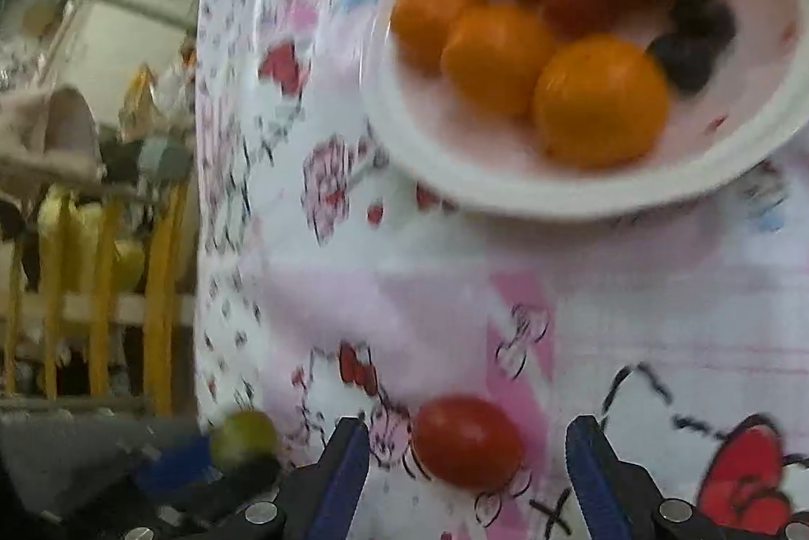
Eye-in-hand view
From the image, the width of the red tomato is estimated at 4.1 centimetres.
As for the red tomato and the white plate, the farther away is the red tomato.
